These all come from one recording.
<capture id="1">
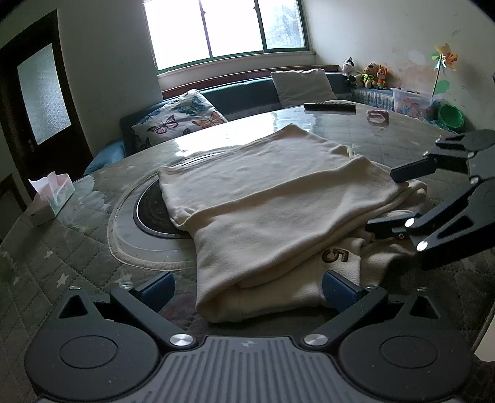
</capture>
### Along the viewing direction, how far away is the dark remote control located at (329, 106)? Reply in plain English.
Depth: 614 millimeters.

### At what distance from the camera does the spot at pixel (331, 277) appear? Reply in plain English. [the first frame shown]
Maybe 126 millimeters.

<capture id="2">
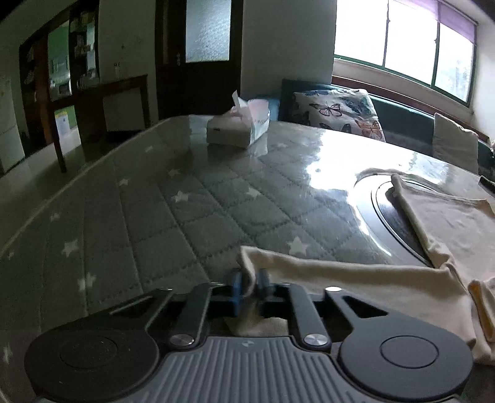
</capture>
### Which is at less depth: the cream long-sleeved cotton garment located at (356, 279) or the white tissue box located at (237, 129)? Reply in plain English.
The cream long-sleeved cotton garment is closer to the camera.

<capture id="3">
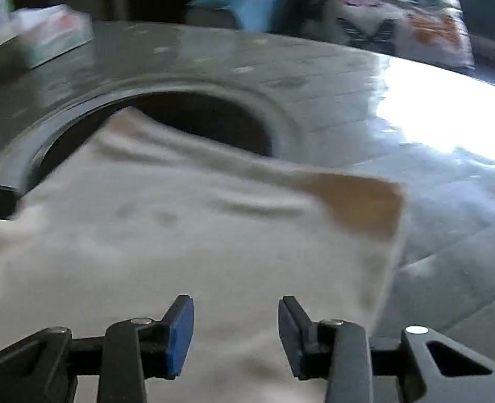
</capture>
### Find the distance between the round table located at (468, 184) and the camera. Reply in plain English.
The camera is 291 millimeters from the round table located at (468, 184).

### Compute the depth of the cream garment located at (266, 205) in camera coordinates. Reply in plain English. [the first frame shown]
The depth is 231 millimeters.

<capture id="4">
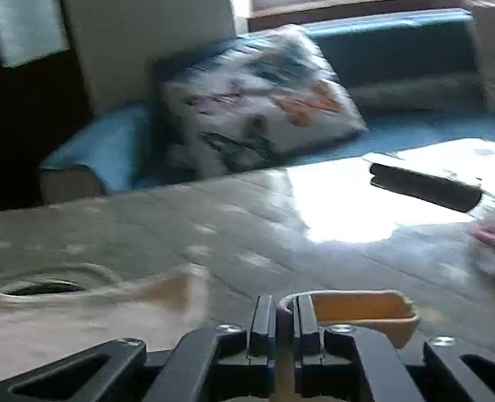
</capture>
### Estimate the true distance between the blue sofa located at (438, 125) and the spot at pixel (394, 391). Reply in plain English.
It's about 1684 millimeters.

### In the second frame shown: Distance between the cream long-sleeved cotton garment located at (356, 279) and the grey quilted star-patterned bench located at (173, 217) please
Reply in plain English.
That's roughly 190 millimeters.

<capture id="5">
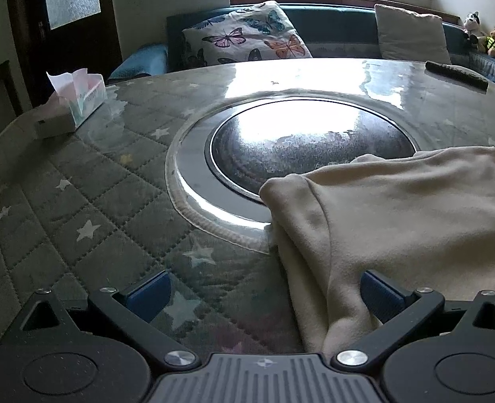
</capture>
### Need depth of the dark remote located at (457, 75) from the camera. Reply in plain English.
Close to 511 millimeters.

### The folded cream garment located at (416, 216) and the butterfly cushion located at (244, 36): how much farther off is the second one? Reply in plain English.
It's 1213 millimeters farther away.

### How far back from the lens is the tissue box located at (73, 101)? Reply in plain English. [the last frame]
363 millimeters or so.

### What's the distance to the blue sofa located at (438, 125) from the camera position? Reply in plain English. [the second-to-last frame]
Maybe 1580 millimeters.

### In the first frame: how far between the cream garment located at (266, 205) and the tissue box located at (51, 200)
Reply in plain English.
approx 434 millimeters

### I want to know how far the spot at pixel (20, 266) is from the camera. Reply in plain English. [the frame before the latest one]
I'd say 557 millimeters.

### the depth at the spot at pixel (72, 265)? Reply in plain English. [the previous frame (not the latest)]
It's 535 millimeters away.

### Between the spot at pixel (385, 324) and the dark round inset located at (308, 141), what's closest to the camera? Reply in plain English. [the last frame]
Looks like the spot at pixel (385, 324).

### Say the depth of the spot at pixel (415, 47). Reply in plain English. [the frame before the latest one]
About 1711 millimeters.

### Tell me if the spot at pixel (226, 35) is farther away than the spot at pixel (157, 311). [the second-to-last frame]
yes

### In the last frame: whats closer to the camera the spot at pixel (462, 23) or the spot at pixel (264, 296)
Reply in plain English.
The spot at pixel (264, 296) is closer to the camera.

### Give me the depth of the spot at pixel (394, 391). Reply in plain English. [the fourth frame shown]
It's 66 millimeters away.

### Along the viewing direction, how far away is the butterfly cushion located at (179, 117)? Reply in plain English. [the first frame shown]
1469 millimeters from the camera.

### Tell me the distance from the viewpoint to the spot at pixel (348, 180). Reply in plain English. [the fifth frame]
Depth: 218 millimeters.

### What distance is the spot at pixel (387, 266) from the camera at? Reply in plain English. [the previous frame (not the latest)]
406 millimeters from the camera.

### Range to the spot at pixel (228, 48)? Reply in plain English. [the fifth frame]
Somewhere near 1371 millimeters.

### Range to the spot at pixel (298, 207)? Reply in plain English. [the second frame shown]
About 263 millimeters from the camera.

